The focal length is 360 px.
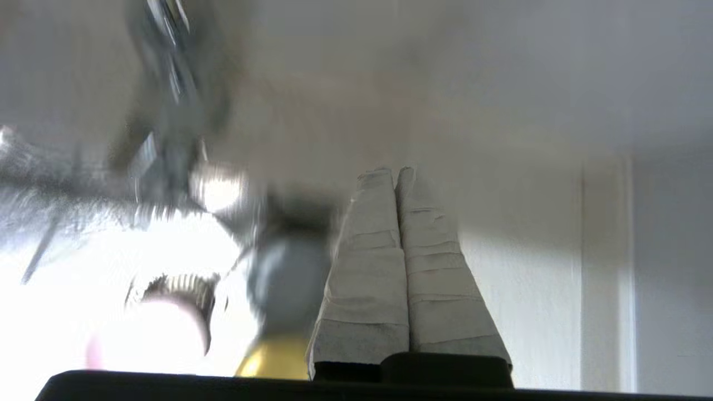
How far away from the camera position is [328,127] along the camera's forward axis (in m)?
0.324

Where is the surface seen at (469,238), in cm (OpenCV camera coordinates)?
(11.2, 3.7, 35.8)

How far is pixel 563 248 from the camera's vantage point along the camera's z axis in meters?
0.401

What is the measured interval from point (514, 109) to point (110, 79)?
1.165 feet

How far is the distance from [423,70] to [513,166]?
6.28 inches

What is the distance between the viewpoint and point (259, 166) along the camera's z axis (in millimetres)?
314

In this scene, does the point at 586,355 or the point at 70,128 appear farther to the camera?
the point at 586,355

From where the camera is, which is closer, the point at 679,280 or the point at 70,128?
the point at 70,128

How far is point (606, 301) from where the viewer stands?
1.274ft

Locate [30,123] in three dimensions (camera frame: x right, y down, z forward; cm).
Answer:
(-22.6, -5.4, 24.7)

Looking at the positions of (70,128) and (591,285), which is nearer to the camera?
(70,128)

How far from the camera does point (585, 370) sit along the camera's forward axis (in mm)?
389

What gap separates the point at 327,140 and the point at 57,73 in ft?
0.662

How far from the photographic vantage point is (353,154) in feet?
1.053

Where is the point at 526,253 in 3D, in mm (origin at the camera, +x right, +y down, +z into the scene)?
(181, 55, 382)

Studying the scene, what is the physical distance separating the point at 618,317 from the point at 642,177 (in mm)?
154

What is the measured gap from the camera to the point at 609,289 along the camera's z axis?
38.9 cm

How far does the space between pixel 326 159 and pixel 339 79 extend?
76mm

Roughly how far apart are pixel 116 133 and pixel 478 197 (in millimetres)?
322

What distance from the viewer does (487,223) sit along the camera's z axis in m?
0.367

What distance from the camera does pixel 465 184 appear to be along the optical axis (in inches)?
14.14
